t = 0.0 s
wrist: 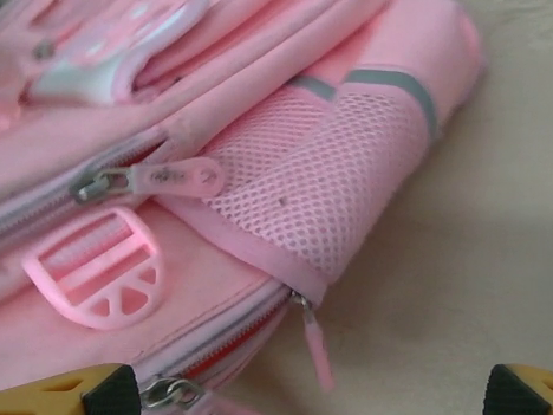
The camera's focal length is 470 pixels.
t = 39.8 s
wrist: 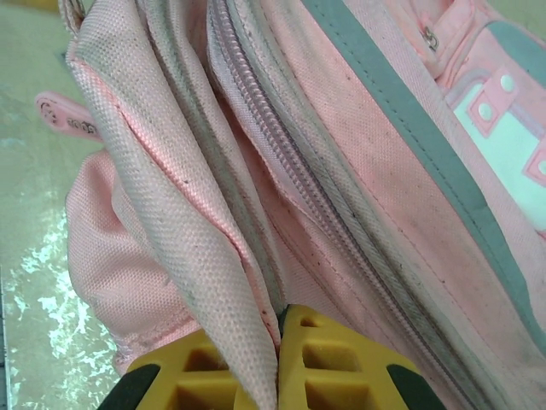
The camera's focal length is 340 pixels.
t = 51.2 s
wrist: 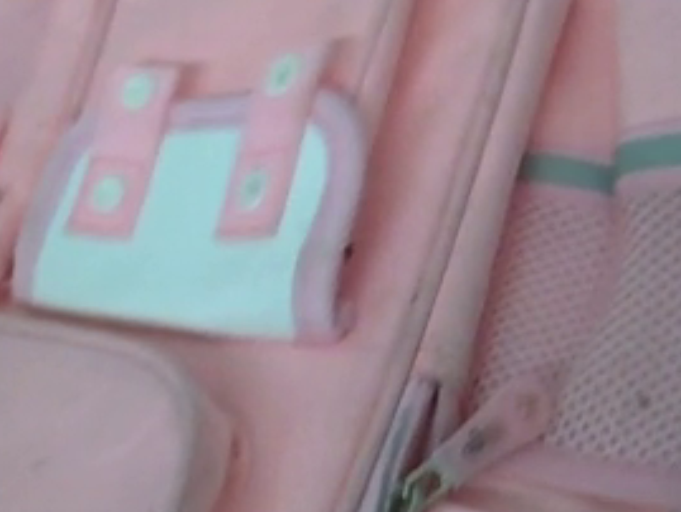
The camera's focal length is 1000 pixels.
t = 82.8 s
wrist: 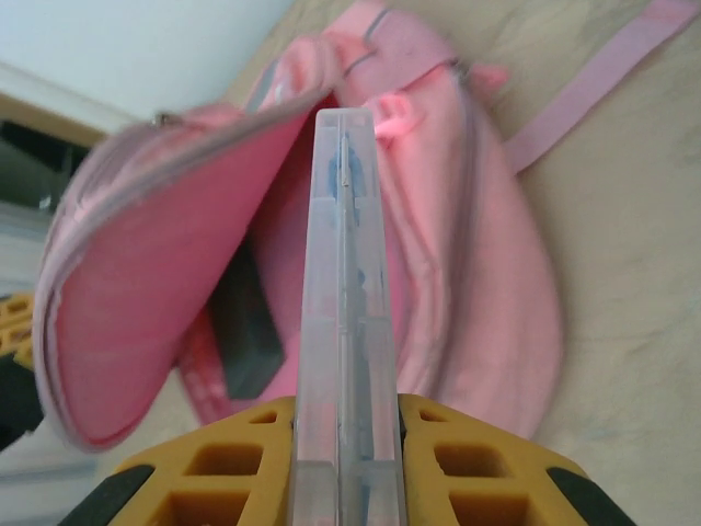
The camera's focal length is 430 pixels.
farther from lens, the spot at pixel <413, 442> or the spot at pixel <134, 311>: the spot at pixel <134, 311>
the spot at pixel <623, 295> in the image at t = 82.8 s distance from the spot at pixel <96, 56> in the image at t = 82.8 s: 30.5 in
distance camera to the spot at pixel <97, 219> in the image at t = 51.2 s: 11.6 in
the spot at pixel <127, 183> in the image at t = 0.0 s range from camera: 5.8 in
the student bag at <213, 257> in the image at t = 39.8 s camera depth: 2.9 in
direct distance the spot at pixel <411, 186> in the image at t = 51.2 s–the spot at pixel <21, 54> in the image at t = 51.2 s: 7.0 in
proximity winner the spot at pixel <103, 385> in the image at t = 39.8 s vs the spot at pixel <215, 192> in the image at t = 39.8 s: the spot at pixel <215, 192> in the image at t = 39.8 s
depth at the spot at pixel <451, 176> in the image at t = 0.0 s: 8.6 in
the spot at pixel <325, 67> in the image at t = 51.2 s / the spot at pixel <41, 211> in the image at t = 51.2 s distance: 4.1 in
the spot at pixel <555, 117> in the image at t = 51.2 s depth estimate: 10.4 in
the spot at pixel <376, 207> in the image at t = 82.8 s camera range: 3.8 in
